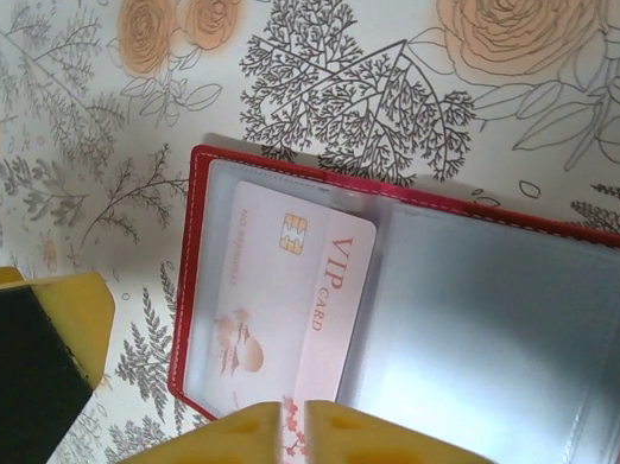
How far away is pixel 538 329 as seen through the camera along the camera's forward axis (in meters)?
0.114

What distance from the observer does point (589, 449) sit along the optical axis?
109 mm

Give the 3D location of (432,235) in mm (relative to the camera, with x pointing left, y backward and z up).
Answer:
(-33, -128, -1)

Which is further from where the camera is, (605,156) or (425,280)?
(425,280)

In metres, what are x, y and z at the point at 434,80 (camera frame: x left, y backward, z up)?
(-0.033, -0.126, 0.040)

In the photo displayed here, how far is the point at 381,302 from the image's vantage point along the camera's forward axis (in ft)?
0.453

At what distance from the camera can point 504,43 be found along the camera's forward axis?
115 millimetres

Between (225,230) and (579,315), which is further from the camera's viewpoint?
(225,230)

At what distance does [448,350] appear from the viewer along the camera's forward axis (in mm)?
128

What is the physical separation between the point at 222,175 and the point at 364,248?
6.4 centimetres

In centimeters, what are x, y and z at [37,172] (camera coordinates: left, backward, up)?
(15.7, -25.9, 3.4)

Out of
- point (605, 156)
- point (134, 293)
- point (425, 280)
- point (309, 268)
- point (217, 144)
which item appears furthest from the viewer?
point (134, 293)

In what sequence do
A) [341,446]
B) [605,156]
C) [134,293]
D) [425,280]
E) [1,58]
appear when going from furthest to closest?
1. [1,58]
2. [134,293]
3. [425,280]
4. [605,156]
5. [341,446]

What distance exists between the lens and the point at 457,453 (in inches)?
2.68

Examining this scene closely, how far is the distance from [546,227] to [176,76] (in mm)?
145

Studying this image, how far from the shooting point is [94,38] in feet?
0.709

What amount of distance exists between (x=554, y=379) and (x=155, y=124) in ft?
0.556

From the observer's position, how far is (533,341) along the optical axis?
0.378 ft

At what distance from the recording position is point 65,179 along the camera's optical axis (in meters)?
0.240

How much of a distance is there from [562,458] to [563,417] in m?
0.010

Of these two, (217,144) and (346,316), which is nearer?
(346,316)

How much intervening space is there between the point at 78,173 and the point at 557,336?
0.728ft
